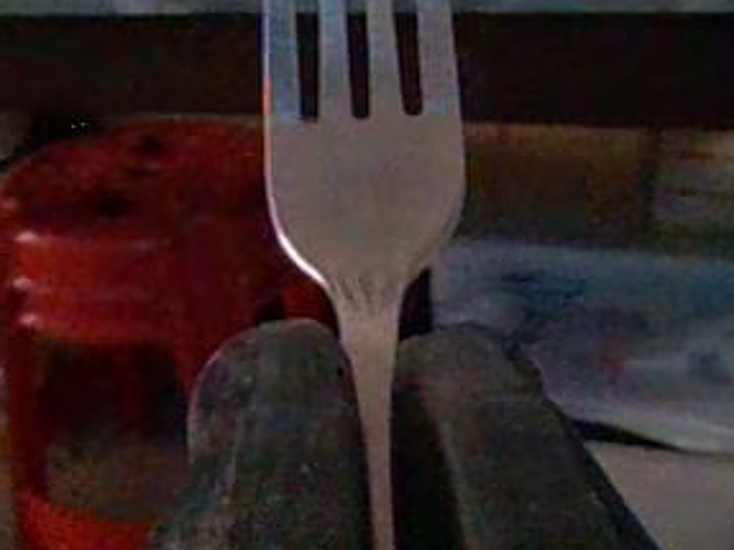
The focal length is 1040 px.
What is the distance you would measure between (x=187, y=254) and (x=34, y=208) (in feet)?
0.513

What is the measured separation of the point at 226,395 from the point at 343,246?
1.16 inches

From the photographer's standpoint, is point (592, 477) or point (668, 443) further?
point (668, 443)

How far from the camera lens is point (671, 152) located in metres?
1.099

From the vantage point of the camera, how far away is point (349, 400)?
0.270ft

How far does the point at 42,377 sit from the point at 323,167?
0.931 meters

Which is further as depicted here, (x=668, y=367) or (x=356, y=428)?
(x=668, y=367)

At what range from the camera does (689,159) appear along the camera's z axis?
1.101m

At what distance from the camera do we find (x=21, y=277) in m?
0.900

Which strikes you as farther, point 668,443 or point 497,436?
point 668,443

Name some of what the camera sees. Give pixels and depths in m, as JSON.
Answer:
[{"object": "silver metal fork", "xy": [367, 185], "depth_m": 0.114}]

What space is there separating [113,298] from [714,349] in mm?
557

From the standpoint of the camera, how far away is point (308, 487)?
0.227 ft

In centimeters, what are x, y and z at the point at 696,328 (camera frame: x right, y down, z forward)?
(31.3, 5.2, 102.5)

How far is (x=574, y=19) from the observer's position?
0.577 metres

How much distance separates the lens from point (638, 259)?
1.102 m

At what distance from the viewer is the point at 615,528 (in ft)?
0.225

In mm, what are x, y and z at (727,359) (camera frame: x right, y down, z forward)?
(329, 78, 989)
